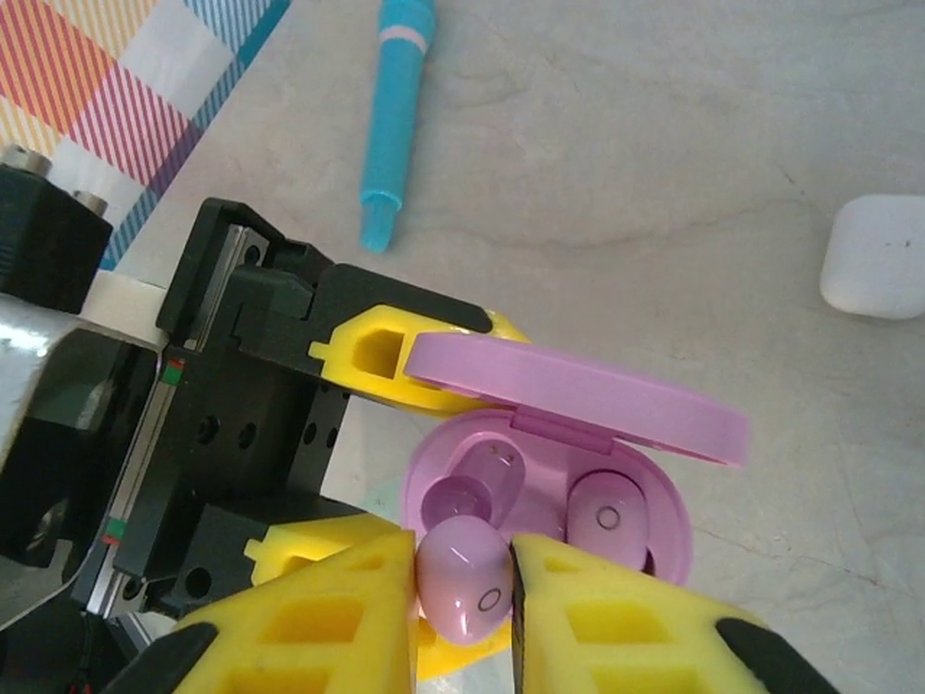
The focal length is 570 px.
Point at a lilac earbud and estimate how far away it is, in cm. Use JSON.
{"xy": [464, 564], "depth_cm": 8.4}
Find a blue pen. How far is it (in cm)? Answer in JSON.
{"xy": [409, 51], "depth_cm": 42.8}
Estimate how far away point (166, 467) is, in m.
0.117
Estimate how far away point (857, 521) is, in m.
0.243
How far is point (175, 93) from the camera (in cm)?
59.2
